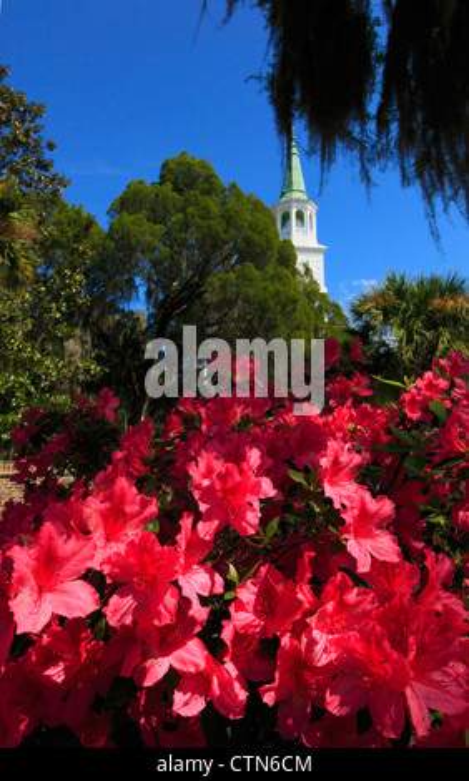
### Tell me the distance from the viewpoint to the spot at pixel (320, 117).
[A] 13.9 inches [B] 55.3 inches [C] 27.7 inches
C

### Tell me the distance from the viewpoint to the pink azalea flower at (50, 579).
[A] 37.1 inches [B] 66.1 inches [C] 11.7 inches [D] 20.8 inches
D

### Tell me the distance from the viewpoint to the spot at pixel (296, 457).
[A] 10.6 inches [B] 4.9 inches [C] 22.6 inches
C

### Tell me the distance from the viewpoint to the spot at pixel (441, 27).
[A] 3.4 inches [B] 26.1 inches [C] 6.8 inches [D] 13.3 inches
B

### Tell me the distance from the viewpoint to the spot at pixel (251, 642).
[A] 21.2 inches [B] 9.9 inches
A

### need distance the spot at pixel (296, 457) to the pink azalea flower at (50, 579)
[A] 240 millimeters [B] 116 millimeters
A

